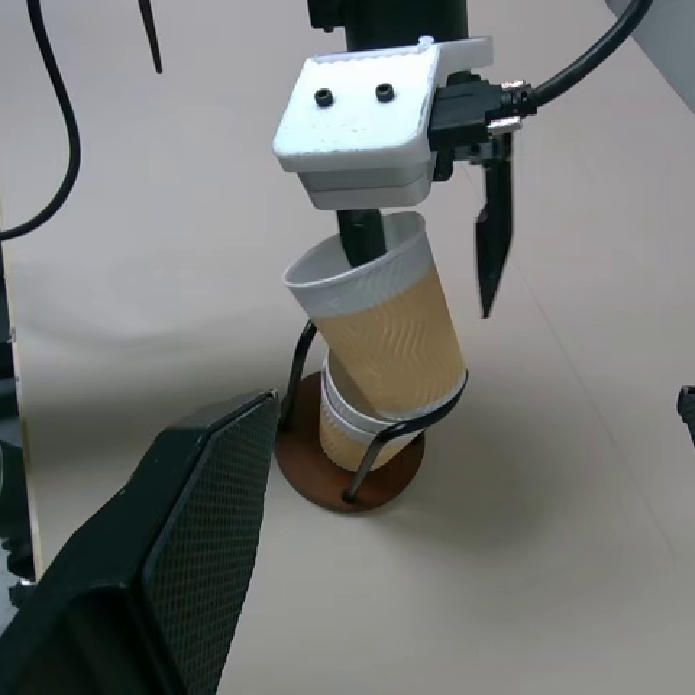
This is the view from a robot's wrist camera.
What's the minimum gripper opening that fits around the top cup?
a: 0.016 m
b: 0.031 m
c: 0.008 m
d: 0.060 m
d
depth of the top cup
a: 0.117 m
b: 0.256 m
b
